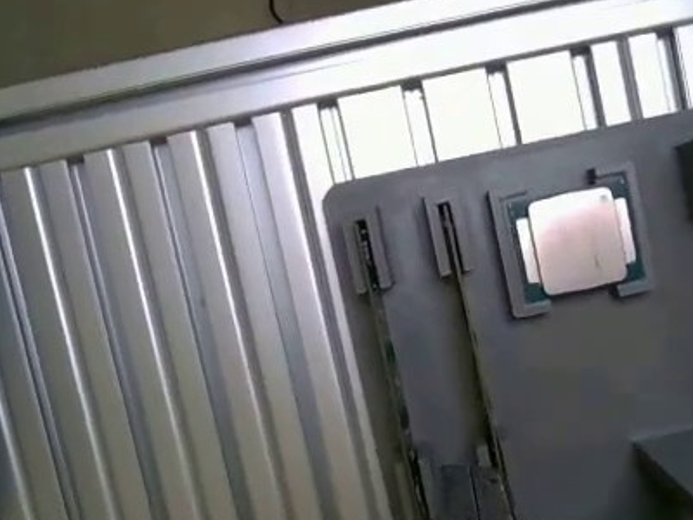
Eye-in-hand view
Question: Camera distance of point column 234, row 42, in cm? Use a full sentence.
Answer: The camera sees point column 234, row 42 at a depth of 32.2 cm.

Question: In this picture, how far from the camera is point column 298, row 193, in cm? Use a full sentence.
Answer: Point column 298, row 193 lies at roughly 32.2 cm from the camera.

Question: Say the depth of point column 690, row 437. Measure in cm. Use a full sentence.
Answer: The distance from the camera to point column 690, row 437 is 28.7 cm.

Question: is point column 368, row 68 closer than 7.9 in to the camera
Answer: nope

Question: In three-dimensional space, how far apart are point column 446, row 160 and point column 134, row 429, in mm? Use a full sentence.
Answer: The estimated distance from point column 134, row 429 to point column 446, row 160 is 193 mm.

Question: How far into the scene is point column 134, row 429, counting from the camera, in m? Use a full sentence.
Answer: Point column 134, row 429 appears at a camera distance of 0.331 m.

